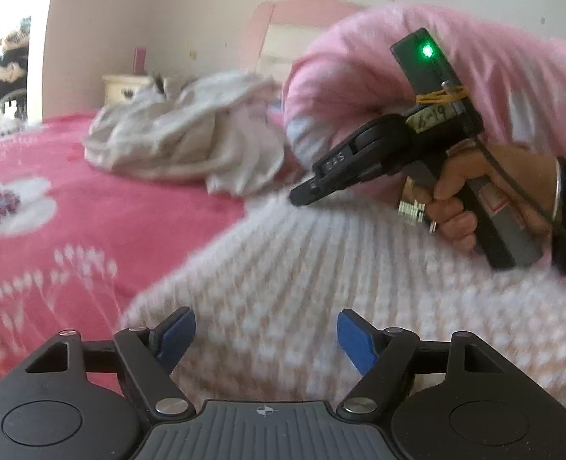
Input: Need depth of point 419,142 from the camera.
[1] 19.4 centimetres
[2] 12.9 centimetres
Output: [1] 19.4 centimetres
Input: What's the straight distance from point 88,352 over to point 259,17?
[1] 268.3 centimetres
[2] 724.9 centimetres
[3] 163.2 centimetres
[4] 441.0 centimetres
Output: [3] 163.2 centimetres
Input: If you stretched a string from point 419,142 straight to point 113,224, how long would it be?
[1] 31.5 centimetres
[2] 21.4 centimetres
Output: [1] 31.5 centimetres
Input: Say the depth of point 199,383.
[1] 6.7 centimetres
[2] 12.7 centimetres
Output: [2] 12.7 centimetres
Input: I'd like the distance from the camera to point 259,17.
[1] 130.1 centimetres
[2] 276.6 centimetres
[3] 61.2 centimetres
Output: [1] 130.1 centimetres
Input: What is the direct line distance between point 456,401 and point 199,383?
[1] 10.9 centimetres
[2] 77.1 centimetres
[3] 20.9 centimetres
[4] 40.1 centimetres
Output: [1] 10.9 centimetres
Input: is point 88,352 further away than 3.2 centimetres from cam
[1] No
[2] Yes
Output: [2] Yes
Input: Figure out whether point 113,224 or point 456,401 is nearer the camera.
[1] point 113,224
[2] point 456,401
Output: [2] point 456,401
